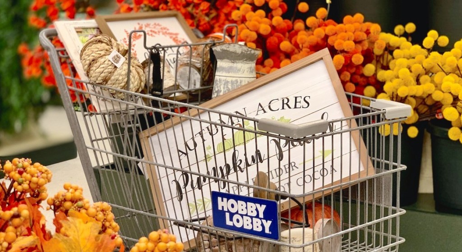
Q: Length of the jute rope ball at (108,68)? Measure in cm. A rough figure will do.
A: About 17 cm.
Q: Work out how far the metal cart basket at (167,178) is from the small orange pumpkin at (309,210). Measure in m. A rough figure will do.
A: It's about 0.32 m.
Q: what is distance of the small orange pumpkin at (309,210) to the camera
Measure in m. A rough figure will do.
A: Depth: 1.86 m.
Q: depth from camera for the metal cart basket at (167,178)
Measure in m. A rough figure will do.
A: Looks like 1.84 m.
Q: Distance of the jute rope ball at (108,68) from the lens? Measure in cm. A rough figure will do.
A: The depth is 191 cm.
